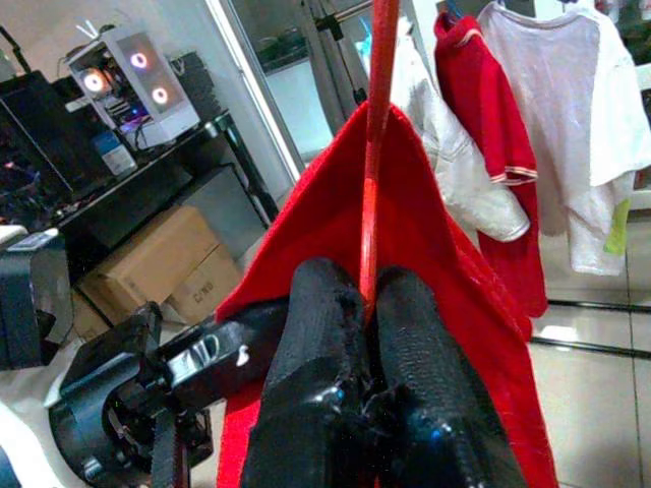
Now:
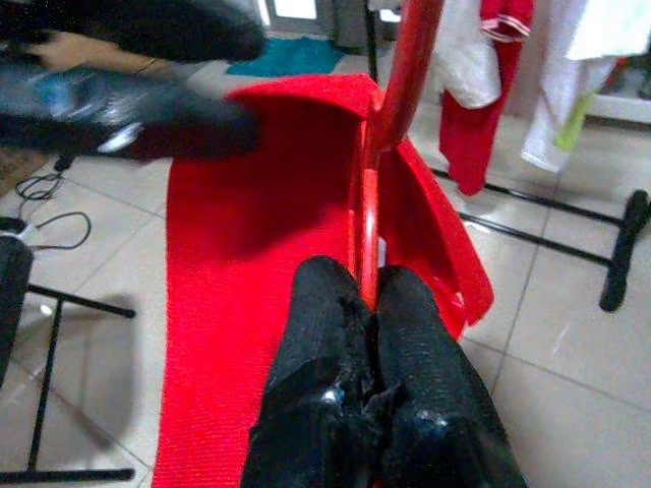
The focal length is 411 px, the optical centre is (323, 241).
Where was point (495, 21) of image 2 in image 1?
[504, 173]
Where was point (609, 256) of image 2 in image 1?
out of view
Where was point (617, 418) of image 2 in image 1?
out of view
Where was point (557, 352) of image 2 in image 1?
out of view
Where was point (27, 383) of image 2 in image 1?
out of view
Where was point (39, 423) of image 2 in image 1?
out of view
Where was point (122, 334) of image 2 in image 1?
out of view
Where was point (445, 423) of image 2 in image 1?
on the gripper
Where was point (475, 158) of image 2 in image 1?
[528, 283]
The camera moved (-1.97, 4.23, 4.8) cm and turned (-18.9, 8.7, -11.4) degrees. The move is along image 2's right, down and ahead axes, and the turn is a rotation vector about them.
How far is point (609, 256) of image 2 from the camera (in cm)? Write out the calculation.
Match in image 1: out of view, so can't triangulate
Depth by eye: about 92.9 cm
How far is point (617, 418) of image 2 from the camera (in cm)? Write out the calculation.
Match in image 1: out of view, so can't triangulate
Depth by eye: about 73.5 cm
